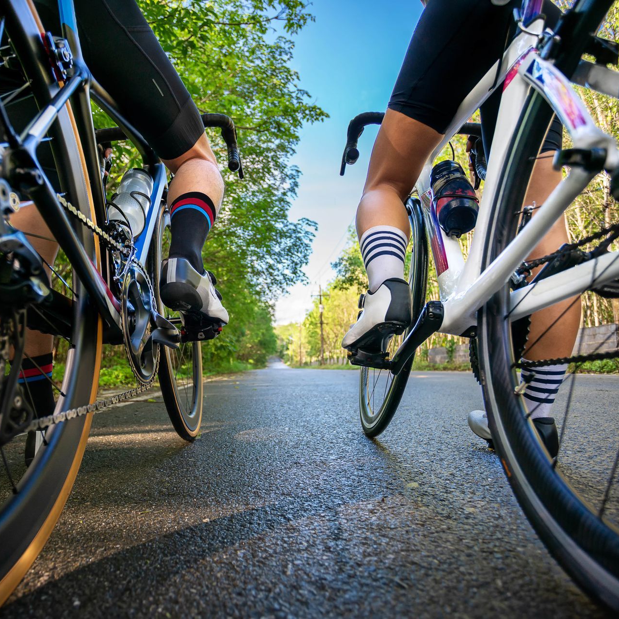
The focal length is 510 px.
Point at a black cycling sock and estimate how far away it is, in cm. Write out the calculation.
Position in the image: (191, 226)
Opposite edges: (188, 261), (195, 191)
Apparent span = √((195 − 188)² + (261 − 191)²) = 70 px
Real span ≈ 17.7 cm
Depth = focal length × real span / apparent span = 510 × 17.7 / 70 = 129.0 cm
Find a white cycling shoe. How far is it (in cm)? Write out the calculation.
Position in the image: (538, 423)
Opposite edges: (468, 421), (557, 436)
Apparent span = √((557 − 468)² + (436 − 421)²) = 90 px
Real span ≈ 18.1 cm
Depth = focal length × real span / apparent span = 510 × 18.1 / 90 = 102.6 cm
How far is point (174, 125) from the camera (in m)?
1.281
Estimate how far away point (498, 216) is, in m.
0.897
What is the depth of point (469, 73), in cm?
113.5
